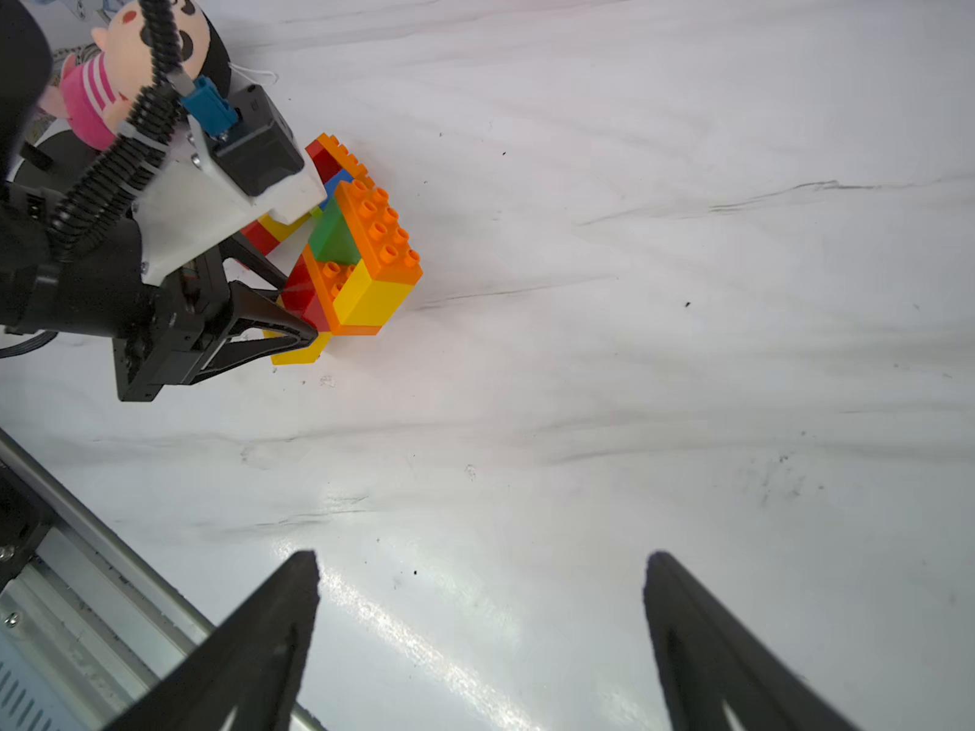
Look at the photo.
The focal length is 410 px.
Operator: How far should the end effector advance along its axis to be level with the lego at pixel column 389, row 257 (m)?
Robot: approx. 0.157 meters
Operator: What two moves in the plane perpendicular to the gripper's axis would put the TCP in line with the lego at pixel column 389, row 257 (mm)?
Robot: 51 millimeters left, 31 millimeters up
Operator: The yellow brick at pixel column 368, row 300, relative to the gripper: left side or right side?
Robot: left
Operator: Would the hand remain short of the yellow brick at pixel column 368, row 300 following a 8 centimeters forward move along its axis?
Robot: yes
